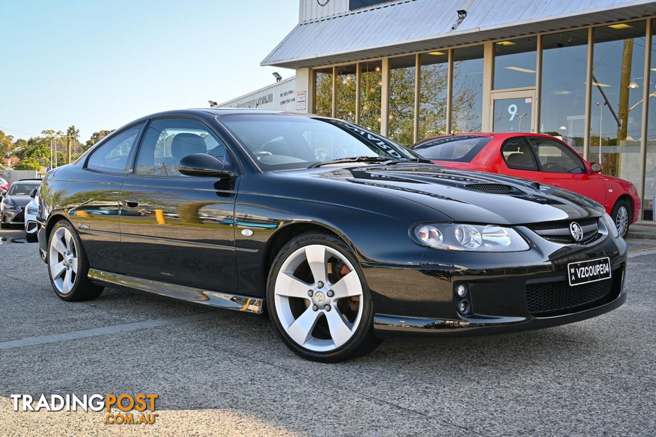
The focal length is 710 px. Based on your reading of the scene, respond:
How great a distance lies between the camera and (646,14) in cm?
1262

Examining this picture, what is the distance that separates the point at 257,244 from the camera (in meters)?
3.96

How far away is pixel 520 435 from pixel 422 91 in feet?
49.7

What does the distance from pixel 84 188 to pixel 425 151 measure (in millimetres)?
4857

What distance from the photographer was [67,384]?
331cm

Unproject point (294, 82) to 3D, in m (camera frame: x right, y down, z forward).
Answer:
(-0.96, -3.96, 20.50)

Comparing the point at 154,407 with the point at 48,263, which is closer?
the point at 154,407

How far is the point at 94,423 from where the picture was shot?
2844 mm

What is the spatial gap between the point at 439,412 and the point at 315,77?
688 inches

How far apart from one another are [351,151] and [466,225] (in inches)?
60.0

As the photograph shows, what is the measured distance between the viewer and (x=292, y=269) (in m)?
3.79

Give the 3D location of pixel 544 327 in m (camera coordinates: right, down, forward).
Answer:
(1.05, 0.53, 3.43)

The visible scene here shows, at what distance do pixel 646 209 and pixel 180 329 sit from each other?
1143cm

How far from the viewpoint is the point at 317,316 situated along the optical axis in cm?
371

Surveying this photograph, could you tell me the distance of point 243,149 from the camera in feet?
14.1

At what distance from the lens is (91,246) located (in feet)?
17.1

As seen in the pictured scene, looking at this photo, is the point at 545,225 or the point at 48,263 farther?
the point at 48,263

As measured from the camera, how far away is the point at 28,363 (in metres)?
3.69

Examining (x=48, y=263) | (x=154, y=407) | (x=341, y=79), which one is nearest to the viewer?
(x=154, y=407)

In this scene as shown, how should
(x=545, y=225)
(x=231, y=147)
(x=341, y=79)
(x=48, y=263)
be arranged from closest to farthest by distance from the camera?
(x=545, y=225) < (x=231, y=147) < (x=48, y=263) < (x=341, y=79)

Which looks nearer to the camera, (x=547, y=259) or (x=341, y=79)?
(x=547, y=259)

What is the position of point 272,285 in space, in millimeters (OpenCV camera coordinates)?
(-304, 366, 3852)

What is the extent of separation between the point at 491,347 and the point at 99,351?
7.16ft
